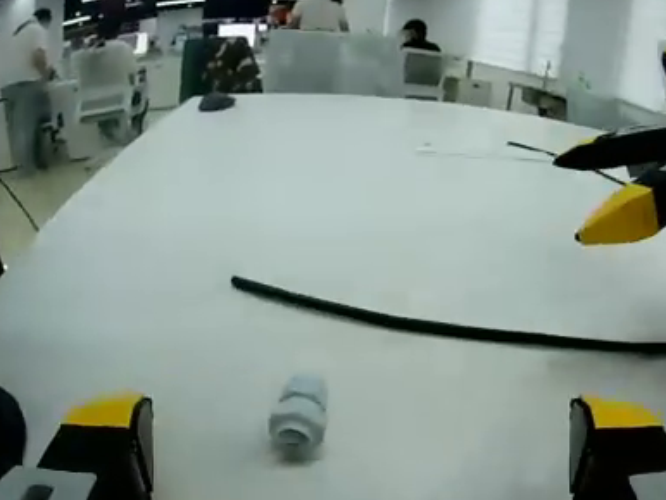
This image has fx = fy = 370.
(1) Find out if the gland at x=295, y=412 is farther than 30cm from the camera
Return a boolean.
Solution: false
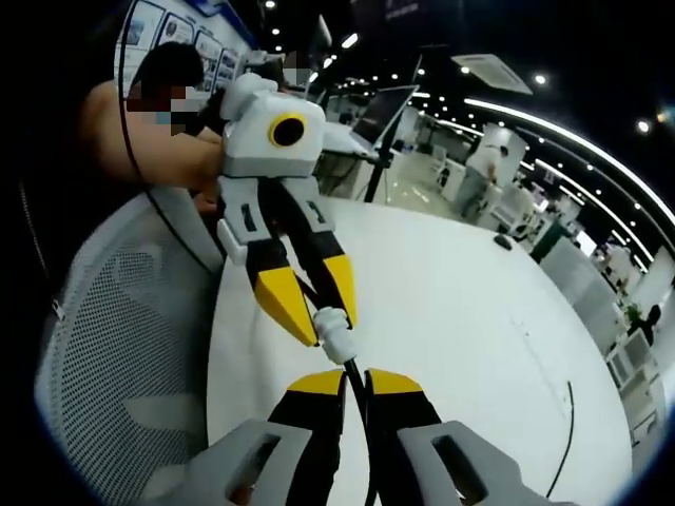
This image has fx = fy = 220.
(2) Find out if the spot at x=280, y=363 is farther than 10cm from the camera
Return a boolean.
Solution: true
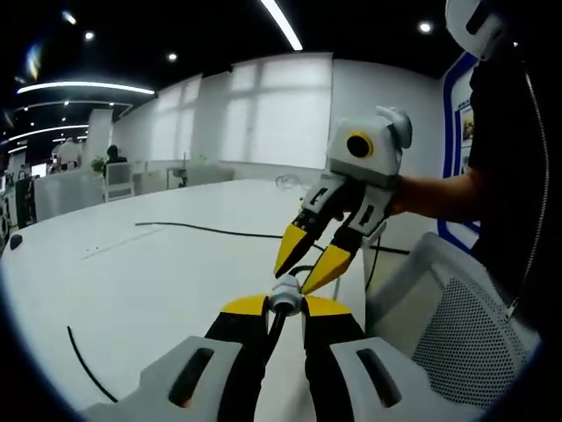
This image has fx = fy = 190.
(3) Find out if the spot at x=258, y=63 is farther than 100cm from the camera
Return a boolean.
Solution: true
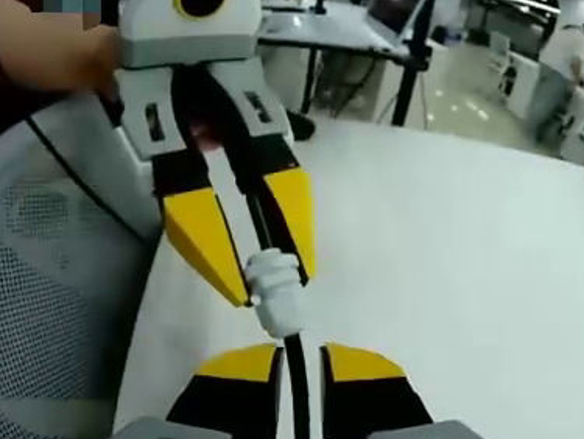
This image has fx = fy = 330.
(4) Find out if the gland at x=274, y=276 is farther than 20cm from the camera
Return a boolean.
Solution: false
